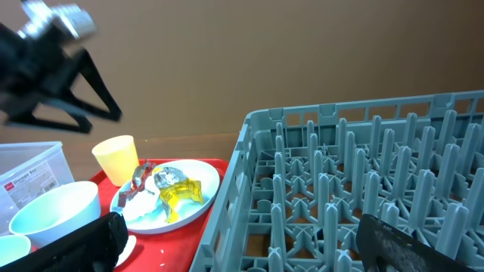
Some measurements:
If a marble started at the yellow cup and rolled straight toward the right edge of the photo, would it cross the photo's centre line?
yes
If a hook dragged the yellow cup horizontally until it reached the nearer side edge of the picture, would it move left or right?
left
